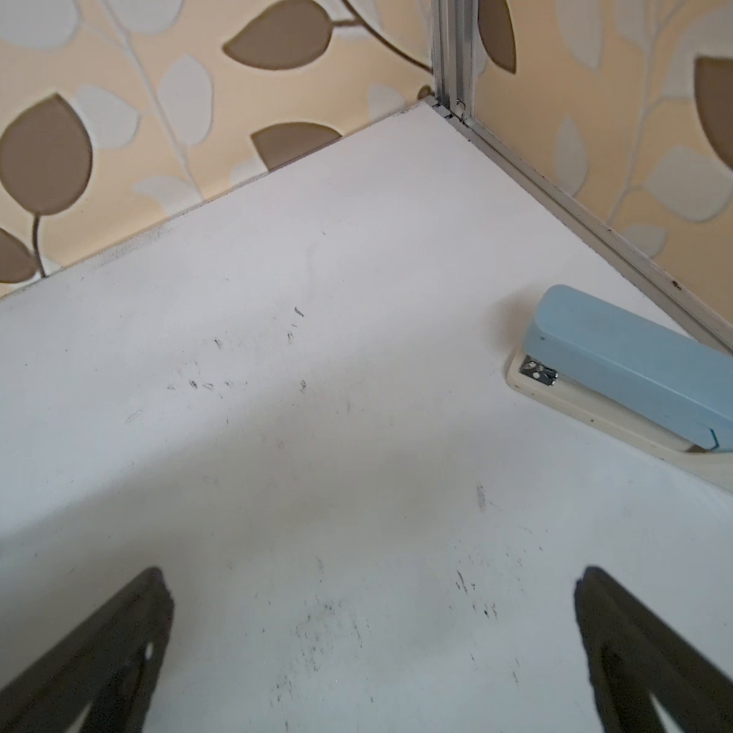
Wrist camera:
**What is the separation between the fingertips and the pale-blue plastic stapler at [674, 392]? (in centimeters) A rough figure will do.**
18

